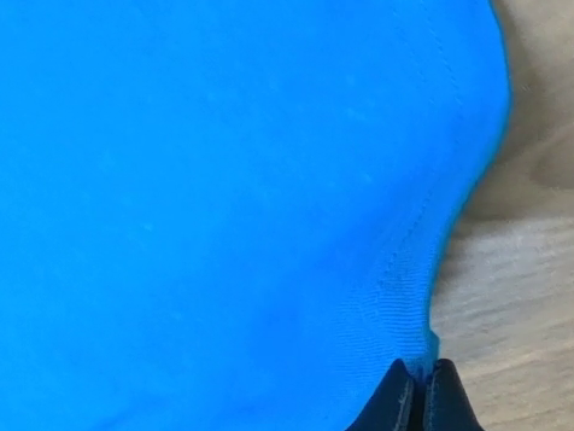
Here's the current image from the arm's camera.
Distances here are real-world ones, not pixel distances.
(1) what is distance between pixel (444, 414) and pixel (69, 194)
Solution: 13.9 centimeters
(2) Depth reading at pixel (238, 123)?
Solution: 19.4 centimeters
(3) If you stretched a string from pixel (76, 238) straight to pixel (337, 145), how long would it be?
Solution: 8.0 centimeters
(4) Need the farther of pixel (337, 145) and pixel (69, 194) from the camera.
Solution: pixel (69, 194)
